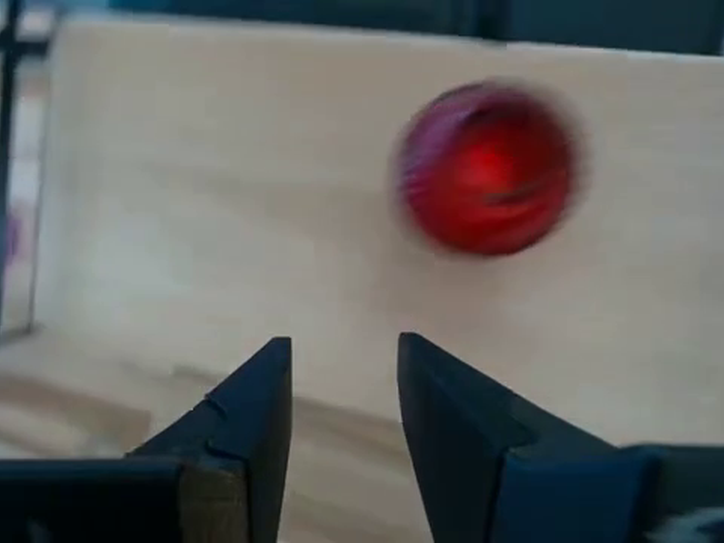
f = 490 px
(1) Shift the hand to face the ribbed red vase: how much over and up or down? [millimeters]
Solution: 48 to the right, 34 up
(2) In the direction the gripper is pointing, how far off is the ribbed red vase? [millimeters] Number only.
Solution: 60
